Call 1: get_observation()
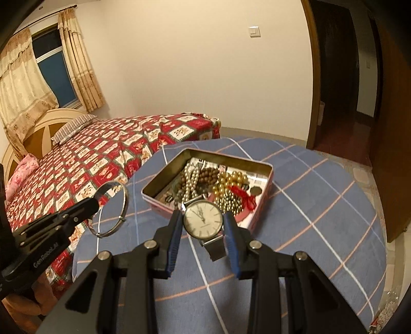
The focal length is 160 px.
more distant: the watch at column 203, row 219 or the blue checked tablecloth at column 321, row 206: the blue checked tablecloth
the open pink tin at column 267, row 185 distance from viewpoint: 22.6 centimeters
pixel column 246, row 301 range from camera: 14.3 centimeters
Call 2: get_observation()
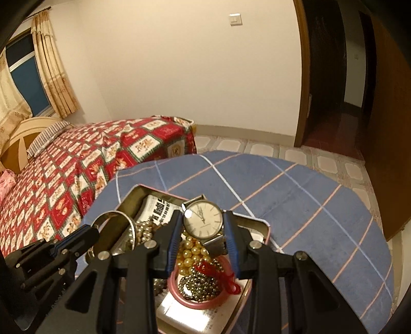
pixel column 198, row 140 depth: 149.8 centimeters
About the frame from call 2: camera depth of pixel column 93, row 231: 12.9 centimeters
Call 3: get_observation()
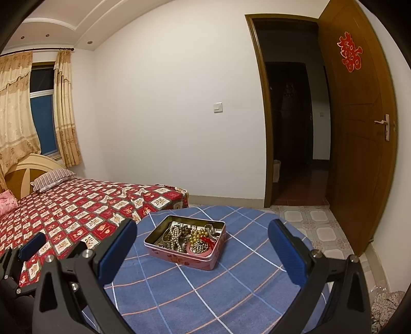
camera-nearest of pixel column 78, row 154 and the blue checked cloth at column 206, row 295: the blue checked cloth at column 206, row 295
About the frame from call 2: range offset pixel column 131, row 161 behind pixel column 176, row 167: 7.1 centimeters
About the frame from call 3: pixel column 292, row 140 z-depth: 258.9 centimeters
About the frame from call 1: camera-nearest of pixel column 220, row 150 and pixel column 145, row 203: pixel column 145, row 203
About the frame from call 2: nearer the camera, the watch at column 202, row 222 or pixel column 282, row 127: the watch at column 202, row 222
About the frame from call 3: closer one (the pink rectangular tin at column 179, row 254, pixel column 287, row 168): the pink rectangular tin at column 179, row 254
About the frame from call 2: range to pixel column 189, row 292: 14.2 centimeters
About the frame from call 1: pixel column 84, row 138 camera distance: 97.2 centimeters
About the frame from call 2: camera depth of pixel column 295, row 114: 100.3 centimeters
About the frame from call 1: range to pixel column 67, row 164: 63.9 centimeters
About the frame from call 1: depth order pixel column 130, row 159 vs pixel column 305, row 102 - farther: pixel column 305, row 102
